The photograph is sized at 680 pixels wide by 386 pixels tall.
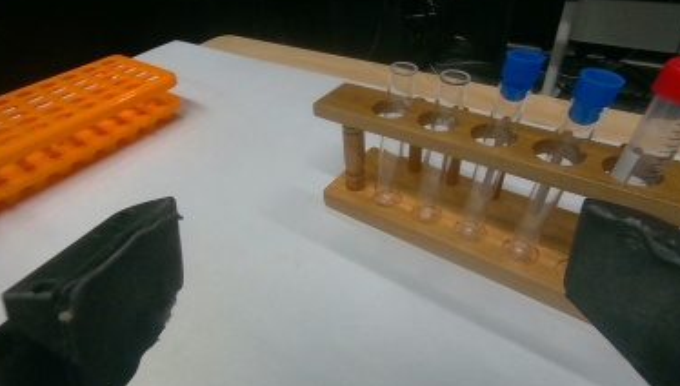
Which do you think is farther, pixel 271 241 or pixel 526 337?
pixel 271 241

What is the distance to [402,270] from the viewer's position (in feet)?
0.807

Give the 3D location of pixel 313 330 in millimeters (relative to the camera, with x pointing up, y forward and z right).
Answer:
(-76, 218, -15)

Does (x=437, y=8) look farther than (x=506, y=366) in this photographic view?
Yes

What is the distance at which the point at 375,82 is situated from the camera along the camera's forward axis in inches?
19.59

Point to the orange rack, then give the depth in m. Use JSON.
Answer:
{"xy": [46, 121], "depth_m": 0.336}

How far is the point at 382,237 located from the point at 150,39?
1185 millimetres

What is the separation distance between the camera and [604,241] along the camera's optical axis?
76mm

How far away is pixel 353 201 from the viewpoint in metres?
0.278

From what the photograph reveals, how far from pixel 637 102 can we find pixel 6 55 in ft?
6.537

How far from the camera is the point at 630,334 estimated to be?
73 mm

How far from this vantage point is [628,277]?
72 mm

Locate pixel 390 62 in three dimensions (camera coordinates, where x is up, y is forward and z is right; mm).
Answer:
(544, 1652, 209)

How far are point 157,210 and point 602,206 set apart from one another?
0.288ft

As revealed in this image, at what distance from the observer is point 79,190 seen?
1.105 ft

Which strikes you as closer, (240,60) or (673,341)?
(673,341)

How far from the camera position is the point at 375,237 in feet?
0.883

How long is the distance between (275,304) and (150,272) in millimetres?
168
